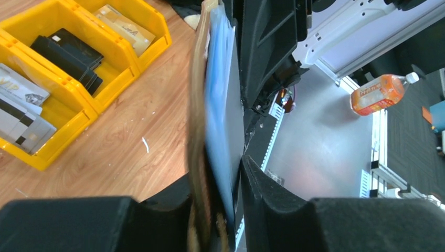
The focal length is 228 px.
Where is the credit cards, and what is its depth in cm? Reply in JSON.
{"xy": [68, 54], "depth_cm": 40.2}
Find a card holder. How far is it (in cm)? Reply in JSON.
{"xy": [196, 105], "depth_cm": 7.6}
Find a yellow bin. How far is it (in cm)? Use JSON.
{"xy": [79, 123], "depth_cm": 36.8}
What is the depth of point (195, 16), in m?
0.611
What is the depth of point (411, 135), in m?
2.793
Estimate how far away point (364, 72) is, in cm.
219.8
